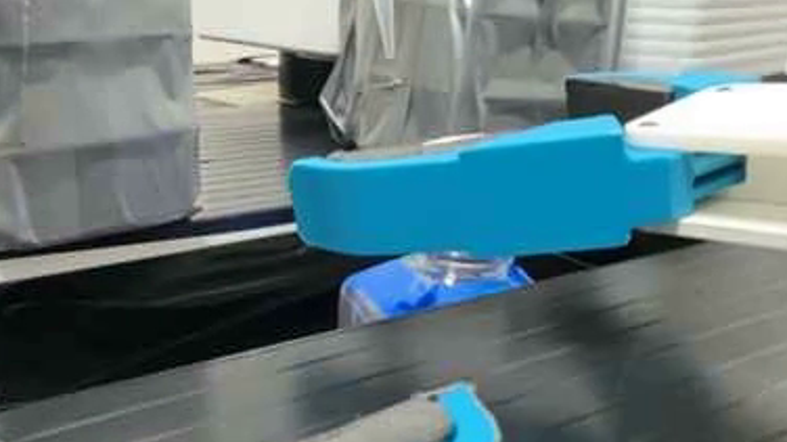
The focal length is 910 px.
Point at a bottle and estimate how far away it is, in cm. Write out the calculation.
Pixel: (434, 288)
Opposite edges: (340, 301), (516, 260)
Apparent size = √((516 - 340)² + (301 - 260)²) = 181 px
True size ≈ 7.0 cm
Distance from the camera = focal length × true size / apparent size = 910 × 7.0 / 181 = 35.2 cm
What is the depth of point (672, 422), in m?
0.229
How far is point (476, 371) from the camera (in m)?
0.253
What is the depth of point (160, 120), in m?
0.353
